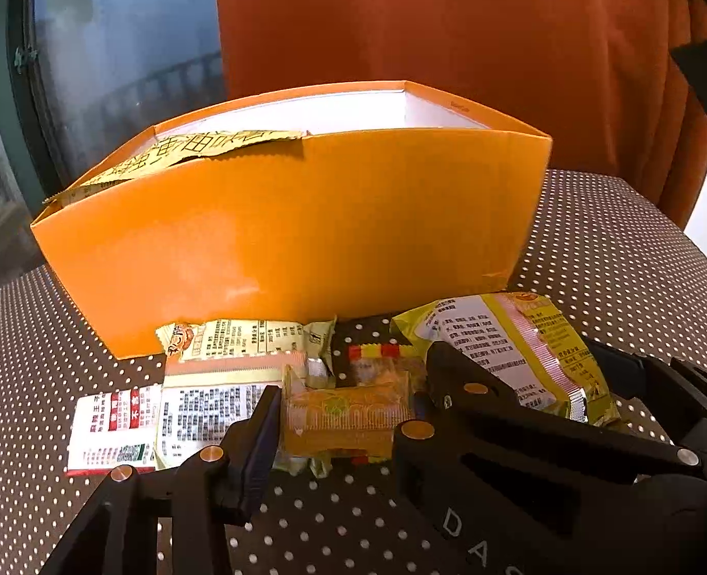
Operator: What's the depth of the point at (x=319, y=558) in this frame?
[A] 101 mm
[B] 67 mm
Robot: [A]
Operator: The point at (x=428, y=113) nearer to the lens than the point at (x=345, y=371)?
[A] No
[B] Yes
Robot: [A]
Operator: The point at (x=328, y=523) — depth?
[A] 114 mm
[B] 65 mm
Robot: [A]
